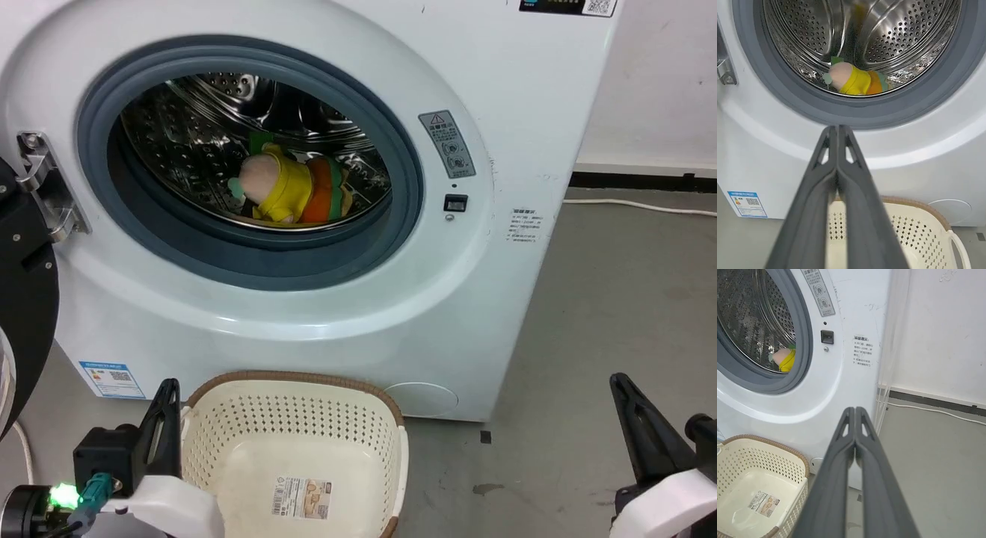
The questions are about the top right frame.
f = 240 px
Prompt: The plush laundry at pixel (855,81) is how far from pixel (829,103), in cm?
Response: 12.6 centimetres.

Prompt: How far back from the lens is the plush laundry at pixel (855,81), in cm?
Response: 54.5 centimetres.

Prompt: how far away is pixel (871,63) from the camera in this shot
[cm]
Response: 69.5 centimetres.

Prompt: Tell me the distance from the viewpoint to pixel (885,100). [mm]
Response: 448 millimetres.

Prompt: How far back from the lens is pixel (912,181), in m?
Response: 0.477 metres.

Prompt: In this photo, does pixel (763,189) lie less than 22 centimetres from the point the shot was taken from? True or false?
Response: False.

